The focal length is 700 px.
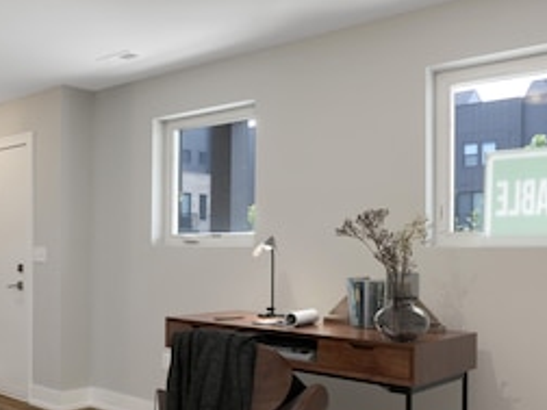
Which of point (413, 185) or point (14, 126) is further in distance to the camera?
point (14, 126)

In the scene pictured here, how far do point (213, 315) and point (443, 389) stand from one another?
4.14 ft

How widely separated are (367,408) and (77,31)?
2637mm

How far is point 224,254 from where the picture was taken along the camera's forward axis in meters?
4.52

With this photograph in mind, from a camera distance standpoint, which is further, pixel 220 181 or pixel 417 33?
pixel 220 181

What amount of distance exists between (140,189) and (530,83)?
8.65 ft

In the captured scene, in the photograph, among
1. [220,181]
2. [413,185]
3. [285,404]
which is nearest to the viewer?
[285,404]

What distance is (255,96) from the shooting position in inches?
174

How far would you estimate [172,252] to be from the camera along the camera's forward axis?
480 cm

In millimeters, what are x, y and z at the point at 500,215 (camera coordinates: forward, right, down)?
(3602, 1073, 63)

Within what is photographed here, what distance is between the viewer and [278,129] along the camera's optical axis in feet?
14.0

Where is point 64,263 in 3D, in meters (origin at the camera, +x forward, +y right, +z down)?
(5.07, -1.58, 0.44)

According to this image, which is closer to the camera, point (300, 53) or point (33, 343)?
point (300, 53)

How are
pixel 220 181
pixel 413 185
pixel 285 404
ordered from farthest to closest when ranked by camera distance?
pixel 220 181 > pixel 413 185 > pixel 285 404

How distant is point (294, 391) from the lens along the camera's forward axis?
3.21 metres

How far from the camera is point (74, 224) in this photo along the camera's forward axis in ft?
17.0

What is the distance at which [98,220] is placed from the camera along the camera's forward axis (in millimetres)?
5285

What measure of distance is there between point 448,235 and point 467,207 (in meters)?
0.17

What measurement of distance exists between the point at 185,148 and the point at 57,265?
132 cm

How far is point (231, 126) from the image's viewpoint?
4.71 metres

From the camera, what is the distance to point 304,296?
4086 millimetres

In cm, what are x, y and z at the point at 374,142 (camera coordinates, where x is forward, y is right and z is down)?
(388, 51, -33)

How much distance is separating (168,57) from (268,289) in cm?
163
